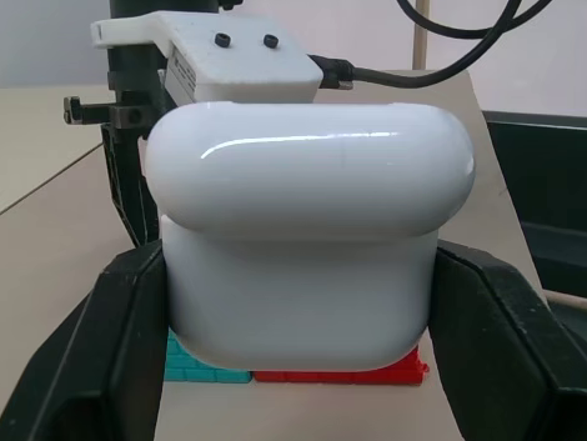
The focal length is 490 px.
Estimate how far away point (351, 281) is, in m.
0.085
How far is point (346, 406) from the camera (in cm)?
19.3
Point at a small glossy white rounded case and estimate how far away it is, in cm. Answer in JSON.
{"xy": [304, 213], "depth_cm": 7.2}
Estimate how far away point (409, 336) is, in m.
0.088
